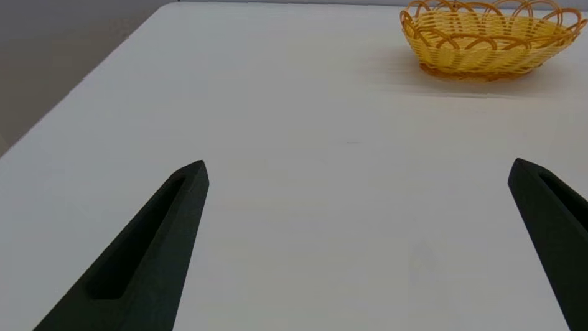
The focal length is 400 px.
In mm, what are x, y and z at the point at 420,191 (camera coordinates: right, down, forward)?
(90, 19, 277)

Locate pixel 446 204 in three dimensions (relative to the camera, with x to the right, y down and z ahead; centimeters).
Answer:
(10.5, 2.7, 26.7)

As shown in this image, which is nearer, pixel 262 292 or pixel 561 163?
pixel 262 292

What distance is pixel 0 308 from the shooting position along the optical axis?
230 mm

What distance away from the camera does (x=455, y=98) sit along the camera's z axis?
0.38 metres

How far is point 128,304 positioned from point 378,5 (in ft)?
1.94

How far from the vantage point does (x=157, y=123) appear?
0.37 metres

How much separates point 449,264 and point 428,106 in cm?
18.0

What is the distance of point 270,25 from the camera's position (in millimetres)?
537

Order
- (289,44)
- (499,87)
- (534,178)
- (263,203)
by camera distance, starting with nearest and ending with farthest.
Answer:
(534,178)
(263,203)
(499,87)
(289,44)

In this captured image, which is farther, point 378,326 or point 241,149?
point 241,149

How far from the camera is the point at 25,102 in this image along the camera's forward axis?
2.570ft

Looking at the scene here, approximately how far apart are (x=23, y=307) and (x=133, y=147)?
0.15 meters

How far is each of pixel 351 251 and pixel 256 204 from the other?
0.08 metres

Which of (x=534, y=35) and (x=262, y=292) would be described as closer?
(x=262, y=292)

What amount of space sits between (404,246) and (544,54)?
25.8cm

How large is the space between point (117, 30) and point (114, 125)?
1.197 feet

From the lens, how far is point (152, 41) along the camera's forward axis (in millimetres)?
513

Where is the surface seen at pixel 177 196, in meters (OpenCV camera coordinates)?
(-0.029, 0.008, 0.104)

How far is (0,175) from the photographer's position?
1.059 ft

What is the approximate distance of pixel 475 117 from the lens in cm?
34.8

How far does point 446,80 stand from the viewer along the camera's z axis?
0.40 m

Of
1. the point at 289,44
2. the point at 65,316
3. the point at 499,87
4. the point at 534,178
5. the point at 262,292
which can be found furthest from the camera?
the point at 289,44
